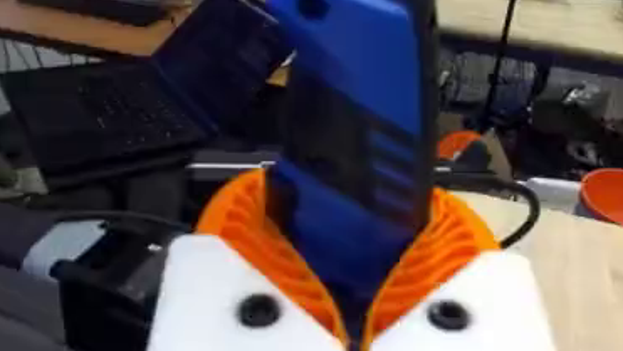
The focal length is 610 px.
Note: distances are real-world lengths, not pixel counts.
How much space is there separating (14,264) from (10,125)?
235.1cm

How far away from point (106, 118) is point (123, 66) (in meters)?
0.20

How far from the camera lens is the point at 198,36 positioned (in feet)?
3.42

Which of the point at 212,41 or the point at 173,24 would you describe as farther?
the point at 173,24

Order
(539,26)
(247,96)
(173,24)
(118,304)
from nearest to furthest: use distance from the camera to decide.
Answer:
(118,304), (247,96), (173,24), (539,26)

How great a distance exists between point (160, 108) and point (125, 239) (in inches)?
22.59

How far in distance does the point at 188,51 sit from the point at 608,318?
743mm

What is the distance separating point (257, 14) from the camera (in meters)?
0.97

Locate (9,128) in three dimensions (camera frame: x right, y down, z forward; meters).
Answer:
(-1.185, -0.188, 2.464)

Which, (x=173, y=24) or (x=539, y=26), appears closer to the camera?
(x=173, y=24)

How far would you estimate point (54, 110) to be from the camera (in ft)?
2.98

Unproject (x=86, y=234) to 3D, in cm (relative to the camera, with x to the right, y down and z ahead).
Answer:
(-14.0, 3.6, 39.3)

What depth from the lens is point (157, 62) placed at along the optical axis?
3.552ft

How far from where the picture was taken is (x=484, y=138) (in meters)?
1.13

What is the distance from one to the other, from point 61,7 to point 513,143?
206.3 centimetres

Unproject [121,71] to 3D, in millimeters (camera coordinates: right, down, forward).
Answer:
(-320, -177, 1045)

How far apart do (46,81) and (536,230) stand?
77.5cm

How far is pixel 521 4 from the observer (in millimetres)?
2364

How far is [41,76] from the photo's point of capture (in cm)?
100.6

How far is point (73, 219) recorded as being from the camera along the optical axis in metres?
0.40

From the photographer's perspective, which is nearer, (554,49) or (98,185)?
(98,185)

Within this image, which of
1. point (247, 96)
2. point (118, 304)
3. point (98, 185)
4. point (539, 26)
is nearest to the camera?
point (118, 304)

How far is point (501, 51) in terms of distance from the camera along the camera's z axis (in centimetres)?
197.4
